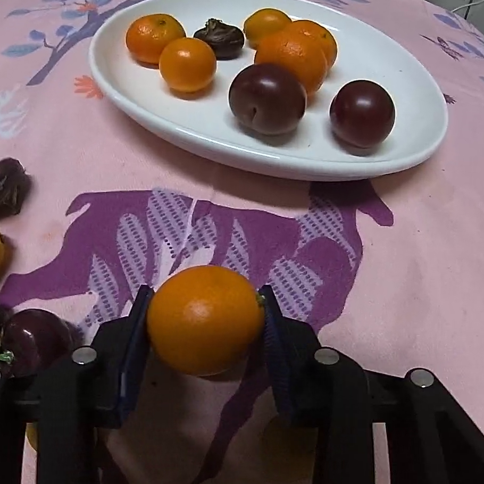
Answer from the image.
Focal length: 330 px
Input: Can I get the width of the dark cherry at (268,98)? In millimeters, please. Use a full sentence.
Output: The physical width of the dark cherry at (268,98) comes out to 40 mm.
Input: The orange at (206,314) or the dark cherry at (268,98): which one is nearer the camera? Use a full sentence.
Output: Checking the orange at (206,314) against the dark cherry at (268,98), the one with less depth is the orange.
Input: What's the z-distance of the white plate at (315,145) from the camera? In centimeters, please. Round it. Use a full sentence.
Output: The white plate at (315,145) is at a depth of 18 cm.
